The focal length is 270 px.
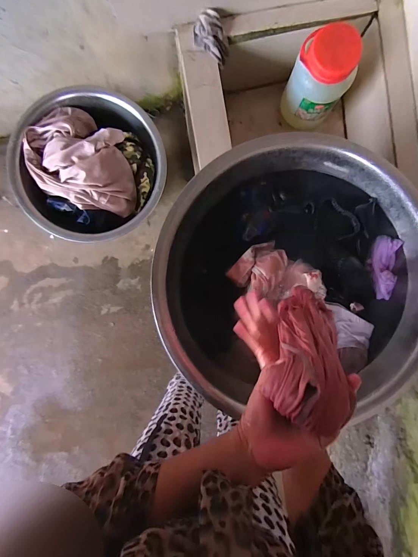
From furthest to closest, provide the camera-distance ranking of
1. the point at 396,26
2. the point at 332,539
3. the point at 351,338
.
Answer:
the point at 396,26 → the point at 351,338 → the point at 332,539

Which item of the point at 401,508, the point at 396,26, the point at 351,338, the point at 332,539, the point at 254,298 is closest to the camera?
the point at 332,539

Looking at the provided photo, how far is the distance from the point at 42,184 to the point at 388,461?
5.336 feet

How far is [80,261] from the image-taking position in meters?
1.184

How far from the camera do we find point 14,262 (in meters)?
1.198

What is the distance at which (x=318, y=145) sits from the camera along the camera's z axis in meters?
0.618

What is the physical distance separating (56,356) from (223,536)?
1.139 metres

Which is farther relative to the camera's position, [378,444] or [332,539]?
[378,444]

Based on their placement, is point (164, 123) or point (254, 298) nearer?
point (254, 298)

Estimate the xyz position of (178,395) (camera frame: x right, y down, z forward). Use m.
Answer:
(-0.083, 0.319, 0.744)

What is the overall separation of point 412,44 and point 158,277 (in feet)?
3.143

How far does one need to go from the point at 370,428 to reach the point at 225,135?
129.8 centimetres

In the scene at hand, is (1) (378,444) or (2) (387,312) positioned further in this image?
(1) (378,444)

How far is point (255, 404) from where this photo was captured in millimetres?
343

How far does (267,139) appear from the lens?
59.8 centimetres

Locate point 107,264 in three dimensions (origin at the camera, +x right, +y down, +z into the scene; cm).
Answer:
(-43.6, -5.9, 117.7)

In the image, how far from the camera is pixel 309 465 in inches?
14.52

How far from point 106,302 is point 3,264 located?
48.4 centimetres

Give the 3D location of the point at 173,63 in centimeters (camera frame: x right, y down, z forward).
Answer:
(-13.0, -78.4, 100.0)

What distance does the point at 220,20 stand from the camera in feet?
2.599

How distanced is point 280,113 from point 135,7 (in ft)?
1.785

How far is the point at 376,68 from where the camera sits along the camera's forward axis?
2.769 feet

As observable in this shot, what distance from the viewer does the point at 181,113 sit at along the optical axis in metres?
1.192
